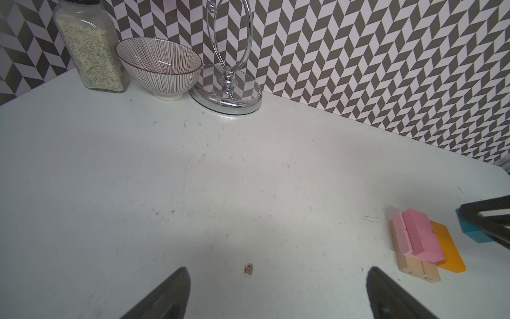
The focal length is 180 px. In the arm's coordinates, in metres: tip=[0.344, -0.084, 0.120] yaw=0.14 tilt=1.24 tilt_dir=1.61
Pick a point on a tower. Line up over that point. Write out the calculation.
Tower: at (416, 242)
Where the gripper would land: (242, 311)
Error right in the picture ≈ 0.211 m
Error up in the picture ≈ 0.069 m
Picture right, in the arm's axes = (cos(yaw), sin(yaw)) = (cos(0.14), sin(0.14)) = (0.990, 0.140)
Picture up, in the arm's axes = (-sin(yaw), cos(yaw)) = (-0.140, 0.990)
Move = error right × picture right + error up × picture up = 0.211 × (0.990, 0.140) + 0.069 × (-0.140, 0.990) = (0.199, 0.098) m
New position = tip + move = (0.344, -0.084) + (0.199, 0.098) = (0.543, 0.014) m
Length of the move = √(0.199² + 0.098²) = 0.222 m
Lined up before the move (within 0.02 m)? 0.222 ≥ 0.02, so no
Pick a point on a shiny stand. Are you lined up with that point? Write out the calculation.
Shiny stand: at (229, 93)
Where the gripper would land: (242, 311)
Error right in the picture ≈ -0.065 m
Error up in the picture ≈ 0.309 m
Picture right, in the arm's axes = (cos(yaw), sin(yaw)) = (cos(0.14), sin(0.14)) = (0.990, 0.140)
Picture up, in the arm's axes = (-sin(yaw), cos(yaw)) = (-0.140, 0.990)
Move = error right × picture right + error up × picture up = -0.065 × (0.990, 0.140) + 0.309 × (-0.140, 0.990) = (-0.108, 0.297) m
New position = tip + move = (0.344, -0.084) + (-0.108, 0.297) = (0.236, 0.213) m
Length of the move = √((-0.108)² + 0.297²) = 0.316 m
Lined up (within 0.02 m)? 0.316 ≥ 0.02, so no
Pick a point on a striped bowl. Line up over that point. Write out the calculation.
Striped bowl: at (160, 63)
Where the gripper would land: (242, 311)
Error right in the picture ≈ -0.194 m
Error up in the picture ≈ 0.330 m
Picture right, in the arm's axes = (cos(yaw), sin(yaw)) = (cos(0.14), sin(0.14)) = (0.990, 0.140)
Picture up, in the arm's axes = (-sin(yaw), cos(yaw)) = (-0.140, 0.990)
Move = error right × picture right + error up × picture up = -0.194 × (0.990, 0.140) + 0.330 × (-0.140, 0.990) = (-0.238, 0.300) m
New position = tip + move = (0.344, -0.084) + (-0.238, 0.300) = (0.106, 0.216) m
Length of the move = √((-0.238)² + 0.300²) = 0.383 m
Lined up before the move (within 0.02 m)? 0.383 ≥ 0.02, so no
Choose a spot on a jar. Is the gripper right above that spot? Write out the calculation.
Jar: at (88, 49)
Where the gripper would land: (242, 311)
Error right in the picture ≈ -0.246 m
Error up in the picture ≈ 0.250 m
Picture right, in the arm's axes = (cos(yaw), sin(yaw)) = (cos(0.14), sin(0.14)) = (0.990, 0.140)
Picture up, in the arm's axes = (-sin(yaw), cos(yaw)) = (-0.140, 0.990)
Move = error right × picture right + error up × picture up = -0.246 × (0.990, 0.140) + 0.250 × (-0.140, 0.990) = (-0.279, 0.213) m
New position = tip + move = (0.344, -0.084) + (-0.279, 0.213) = (0.065, 0.129) m
Length of the move = √((-0.279)² + 0.213²) = 0.351 m
Lined up (within 0.02 m)? 0.351 ≥ 0.02, so no
